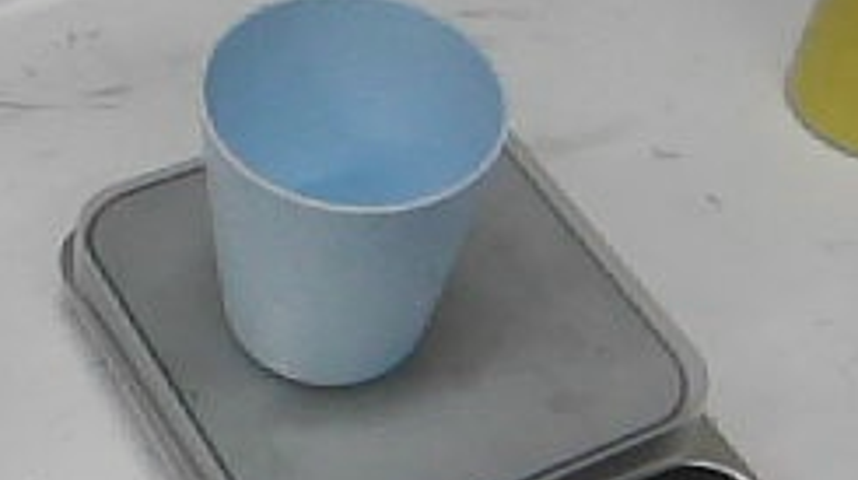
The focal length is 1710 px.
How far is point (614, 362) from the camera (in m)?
0.48
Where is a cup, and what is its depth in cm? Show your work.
Pixel: (355, 113)
Opposite edges: (208, 189), (478, 189)
Apparent size = 478 - 208 = 270 px
Physical size ~ 6.5 cm
Depth = focal length * physical size / apparent size = 1710 * 6.5 / 270 = 41.2 cm
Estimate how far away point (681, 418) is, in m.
0.47
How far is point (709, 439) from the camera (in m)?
0.48
